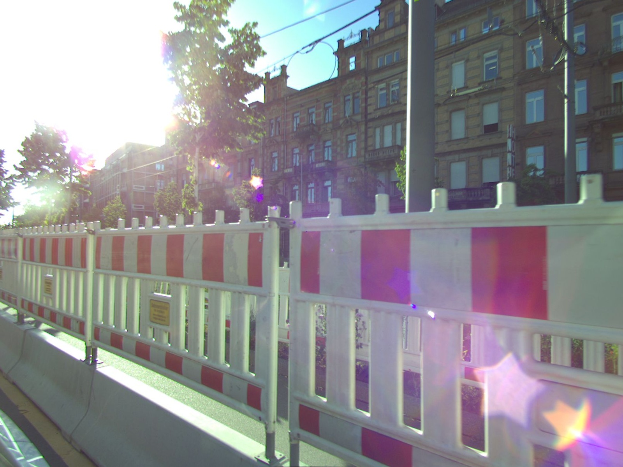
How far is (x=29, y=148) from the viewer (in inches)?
572

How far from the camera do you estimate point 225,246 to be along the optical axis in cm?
4954

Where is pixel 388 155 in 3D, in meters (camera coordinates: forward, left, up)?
(31.75, -6.33, 6.25)

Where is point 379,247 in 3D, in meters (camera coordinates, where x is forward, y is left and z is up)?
(33.38, -5.90, -1.18)

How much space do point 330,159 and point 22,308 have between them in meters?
31.1

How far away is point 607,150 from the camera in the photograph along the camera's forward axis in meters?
23.2

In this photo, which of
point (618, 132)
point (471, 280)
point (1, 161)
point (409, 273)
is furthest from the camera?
point (618, 132)

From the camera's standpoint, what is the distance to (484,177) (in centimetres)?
2805

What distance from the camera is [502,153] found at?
1066 inches

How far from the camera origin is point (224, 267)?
65.6ft

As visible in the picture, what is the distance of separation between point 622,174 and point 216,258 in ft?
111

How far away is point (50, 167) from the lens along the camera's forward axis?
13.9m

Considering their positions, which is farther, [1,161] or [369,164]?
[369,164]

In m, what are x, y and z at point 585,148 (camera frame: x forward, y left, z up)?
(24.06, -17.01, 5.10)

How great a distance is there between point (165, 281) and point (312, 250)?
32378mm

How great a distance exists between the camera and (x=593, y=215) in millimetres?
23545

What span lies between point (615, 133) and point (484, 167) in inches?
297

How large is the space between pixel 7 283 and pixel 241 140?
4804 mm

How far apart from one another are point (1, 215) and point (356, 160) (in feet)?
84.6

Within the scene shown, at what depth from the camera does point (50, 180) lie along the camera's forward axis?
549 inches

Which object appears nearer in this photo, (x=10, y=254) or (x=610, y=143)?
(x=10, y=254)

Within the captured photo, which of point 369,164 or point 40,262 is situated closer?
point 40,262

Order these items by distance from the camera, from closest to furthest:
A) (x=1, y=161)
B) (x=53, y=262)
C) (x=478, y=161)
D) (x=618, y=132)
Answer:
(x=53, y=262), (x=1, y=161), (x=618, y=132), (x=478, y=161)
